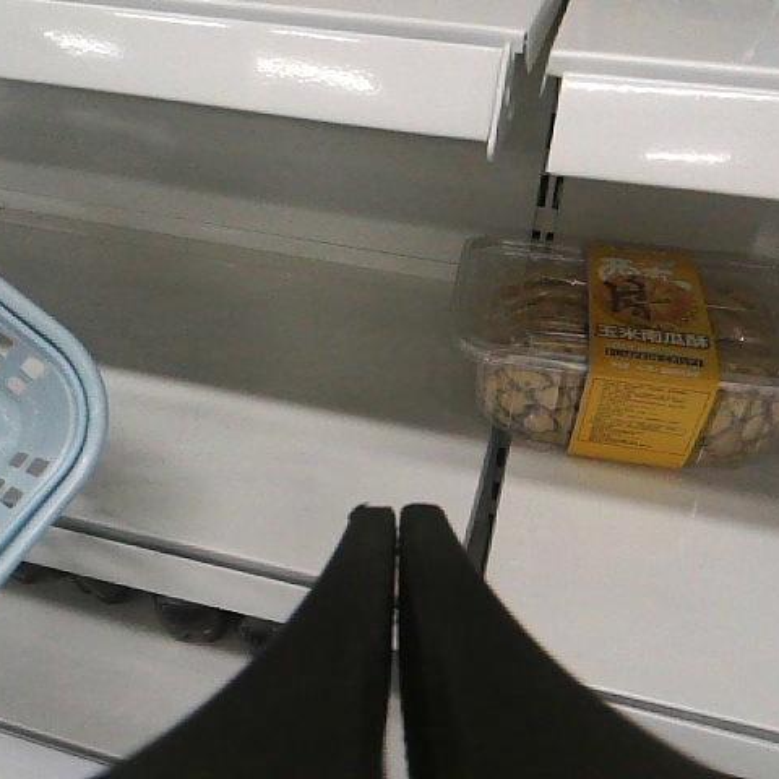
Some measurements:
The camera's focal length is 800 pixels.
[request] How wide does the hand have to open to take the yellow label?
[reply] 71mm
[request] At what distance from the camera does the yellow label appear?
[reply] 462mm
